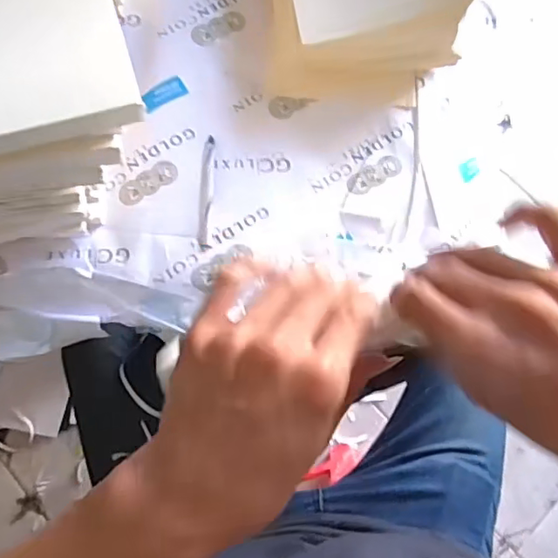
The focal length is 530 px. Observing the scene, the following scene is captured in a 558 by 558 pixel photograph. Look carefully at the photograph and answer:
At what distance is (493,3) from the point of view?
1.368 meters

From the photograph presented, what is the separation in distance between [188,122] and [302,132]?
12.3cm

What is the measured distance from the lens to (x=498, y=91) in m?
1.323

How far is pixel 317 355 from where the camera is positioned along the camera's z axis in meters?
0.230

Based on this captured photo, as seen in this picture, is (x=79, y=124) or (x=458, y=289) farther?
(x=79, y=124)

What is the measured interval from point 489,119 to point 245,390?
1.281 m

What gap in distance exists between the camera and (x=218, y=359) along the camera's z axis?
0.777ft

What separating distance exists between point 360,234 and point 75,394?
433mm

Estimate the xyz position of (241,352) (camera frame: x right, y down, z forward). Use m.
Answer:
(-0.016, 0.031, 0.233)

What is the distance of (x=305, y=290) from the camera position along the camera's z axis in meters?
0.263

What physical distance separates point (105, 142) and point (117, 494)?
0.770ft

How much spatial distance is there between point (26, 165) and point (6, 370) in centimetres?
89.6

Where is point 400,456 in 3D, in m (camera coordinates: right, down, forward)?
(0.137, 0.196, 0.605)

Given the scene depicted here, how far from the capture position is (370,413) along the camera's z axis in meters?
1.137

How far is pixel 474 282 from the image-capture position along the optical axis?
0.241 metres

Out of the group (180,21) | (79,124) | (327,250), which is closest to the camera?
(79,124)

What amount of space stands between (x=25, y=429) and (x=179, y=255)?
2.628 feet

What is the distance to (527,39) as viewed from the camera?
1327mm

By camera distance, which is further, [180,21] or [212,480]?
[180,21]

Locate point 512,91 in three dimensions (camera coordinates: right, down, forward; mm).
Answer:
(613, -494, 1336)

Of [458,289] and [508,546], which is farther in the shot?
[508,546]

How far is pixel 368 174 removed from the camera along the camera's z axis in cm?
55.7

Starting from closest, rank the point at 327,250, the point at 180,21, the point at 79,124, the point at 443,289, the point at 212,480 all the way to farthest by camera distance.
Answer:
the point at 212,480, the point at 443,289, the point at 79,124, the point at 327,250, the point at 180,21
